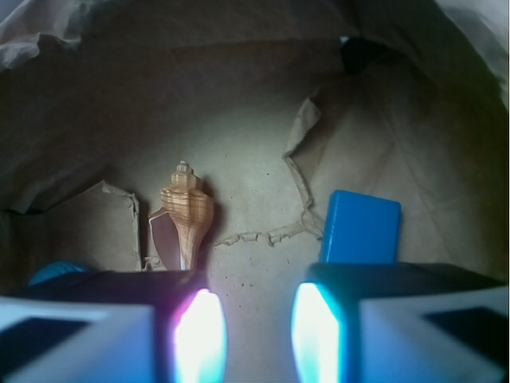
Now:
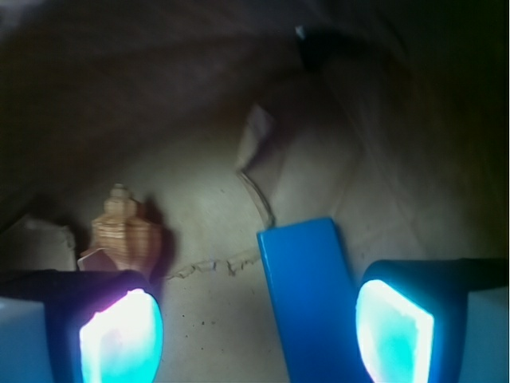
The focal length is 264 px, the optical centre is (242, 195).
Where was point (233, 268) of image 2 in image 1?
[273, 240]
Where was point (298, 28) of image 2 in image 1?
[343, 38]
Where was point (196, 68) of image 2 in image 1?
[253, 67]
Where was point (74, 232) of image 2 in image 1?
[138, 200]
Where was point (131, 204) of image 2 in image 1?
[193, 178]
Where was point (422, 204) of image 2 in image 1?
[443, 197]
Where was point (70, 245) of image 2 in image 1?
[135, 210]
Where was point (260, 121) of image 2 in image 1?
[307, 116]
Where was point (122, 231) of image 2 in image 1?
[186, 199]
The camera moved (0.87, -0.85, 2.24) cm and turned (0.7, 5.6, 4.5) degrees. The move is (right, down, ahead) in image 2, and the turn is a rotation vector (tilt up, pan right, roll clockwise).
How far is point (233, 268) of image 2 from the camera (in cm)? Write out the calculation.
In image 1: (273, 240)
Lens distortion: small
Corrected for the turn = (273, 240) rotated by (-0.7, -5.6, -4.5) degrees = (251, 241)
Disparity in y = 241 - 268 = -27 px
Pixels from centre = 241 - 195 = 46 px
Depth = (focal length * move down - pixels from centre * move ahead) / disparity = (264 * (-0.85) - 46 * 2.24) / (-27) = (-224.4 - 103.04) / (-27) = -327.44 / (-27) = 12.1 cm
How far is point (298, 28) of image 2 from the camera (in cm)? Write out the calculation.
In image 1: (343, 38)
Lens distortion: too large to triangulate
Depth by eye ≈ 12.7 cm
